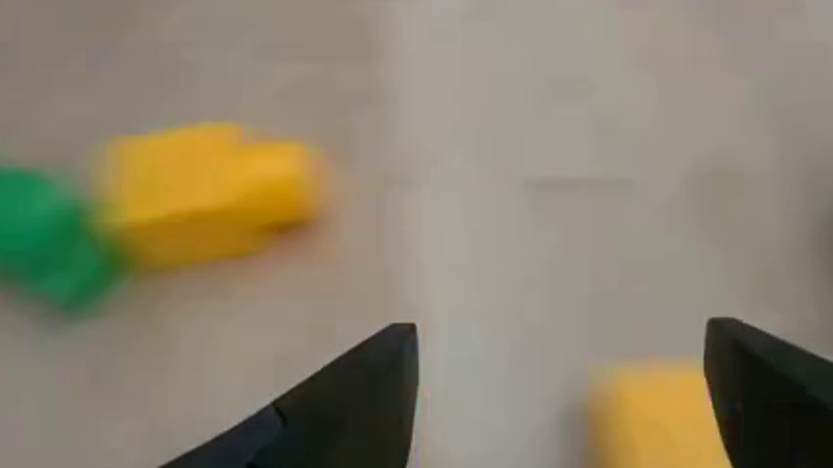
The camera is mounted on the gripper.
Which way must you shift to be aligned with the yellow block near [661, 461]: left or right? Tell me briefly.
Pretty sure it's right.
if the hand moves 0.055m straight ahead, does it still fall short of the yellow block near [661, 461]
no
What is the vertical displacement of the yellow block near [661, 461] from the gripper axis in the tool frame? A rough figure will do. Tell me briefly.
Approximately 0.05m down.
